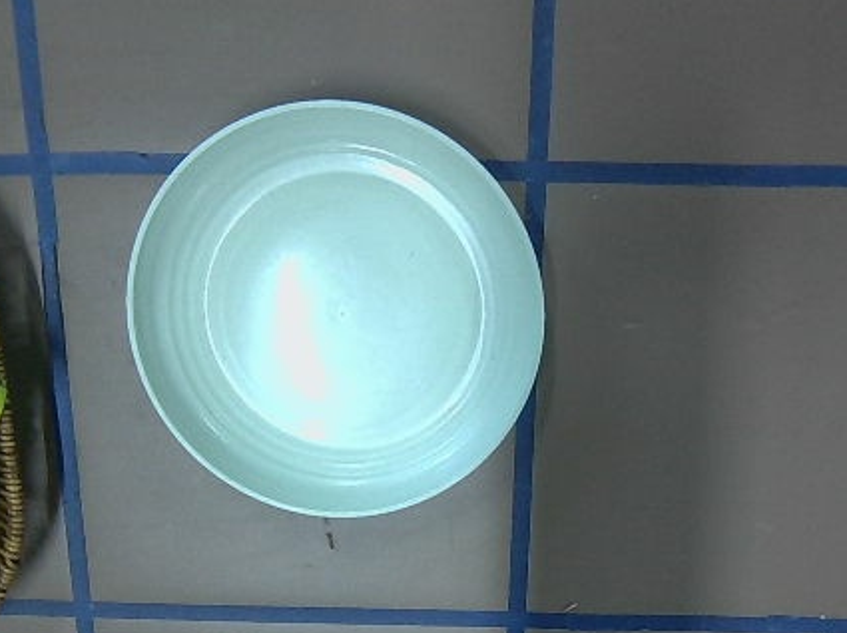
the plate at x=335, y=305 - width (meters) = 0.198
